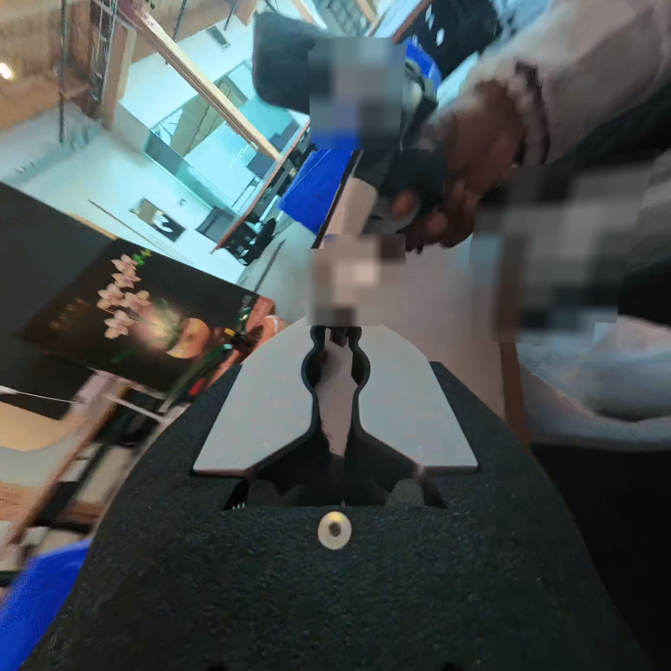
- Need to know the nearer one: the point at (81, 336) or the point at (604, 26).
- The point at (604, 26)
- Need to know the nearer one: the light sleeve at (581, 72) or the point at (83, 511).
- The light sleeve at (581, 72)
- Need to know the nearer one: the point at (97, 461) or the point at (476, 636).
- The point at (476, 636)
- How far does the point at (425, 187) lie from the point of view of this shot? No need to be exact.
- About 15 cm
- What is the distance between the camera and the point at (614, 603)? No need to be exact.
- About 16 cm
